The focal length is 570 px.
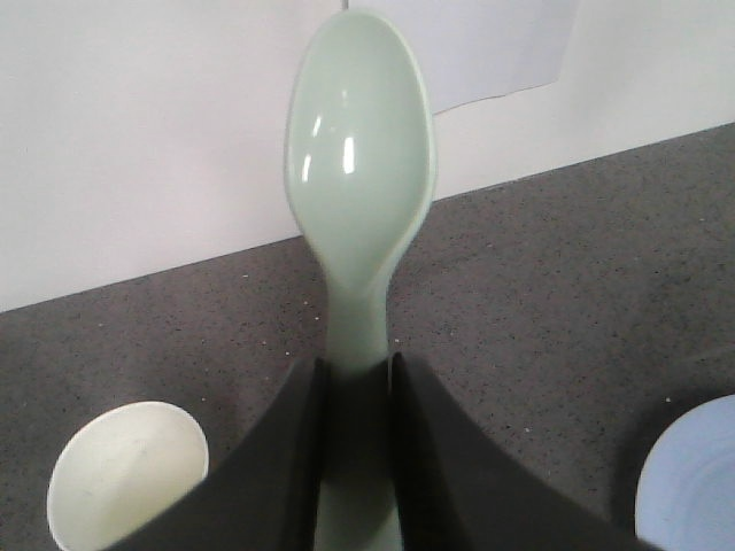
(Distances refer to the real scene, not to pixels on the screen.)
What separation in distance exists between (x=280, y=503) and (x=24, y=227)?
504mm

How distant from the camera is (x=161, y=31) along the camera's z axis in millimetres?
399

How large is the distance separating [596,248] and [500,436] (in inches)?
8.62

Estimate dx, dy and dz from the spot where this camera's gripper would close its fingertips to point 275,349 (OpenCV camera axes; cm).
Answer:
(-7.5, 5.7, 38.7)

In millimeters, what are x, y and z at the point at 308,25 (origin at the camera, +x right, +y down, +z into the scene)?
(-38, -169, 427)

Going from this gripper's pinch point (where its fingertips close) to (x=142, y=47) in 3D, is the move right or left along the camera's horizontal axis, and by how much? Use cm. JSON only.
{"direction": "left", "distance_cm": 15.3}

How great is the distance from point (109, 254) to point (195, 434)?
0.269 m

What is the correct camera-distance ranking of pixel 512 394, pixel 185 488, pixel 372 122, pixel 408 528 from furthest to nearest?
pixel 512 394
pixel 185 488
pixel 372 122
pixel 408 528

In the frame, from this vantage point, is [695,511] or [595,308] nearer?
[695,511]

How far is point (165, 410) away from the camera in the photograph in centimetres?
34.1

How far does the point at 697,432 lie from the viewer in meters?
0.402

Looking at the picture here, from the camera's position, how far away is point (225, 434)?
0.461 meters

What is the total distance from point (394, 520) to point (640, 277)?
48.9cm

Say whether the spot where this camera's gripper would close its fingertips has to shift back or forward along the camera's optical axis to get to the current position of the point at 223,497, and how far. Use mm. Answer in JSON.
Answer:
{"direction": "back", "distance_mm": 51}

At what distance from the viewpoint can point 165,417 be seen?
0.345 metres

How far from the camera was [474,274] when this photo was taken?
542mm

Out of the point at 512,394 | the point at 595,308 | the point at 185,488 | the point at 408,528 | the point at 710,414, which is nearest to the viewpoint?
the point at 408,528

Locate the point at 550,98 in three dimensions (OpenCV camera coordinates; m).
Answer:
(0.183, -0.147, 0.549)

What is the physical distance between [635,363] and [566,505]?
1.490ft

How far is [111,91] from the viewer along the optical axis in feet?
1.386

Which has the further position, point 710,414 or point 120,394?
point 120,394

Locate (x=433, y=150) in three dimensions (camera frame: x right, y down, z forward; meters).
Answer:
(0.018, -0.024, 0.134)

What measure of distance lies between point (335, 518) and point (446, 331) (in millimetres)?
409

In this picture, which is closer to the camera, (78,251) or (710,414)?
(710,414)

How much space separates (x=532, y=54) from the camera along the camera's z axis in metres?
0.502

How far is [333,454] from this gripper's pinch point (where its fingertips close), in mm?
16

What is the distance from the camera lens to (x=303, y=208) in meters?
0.132
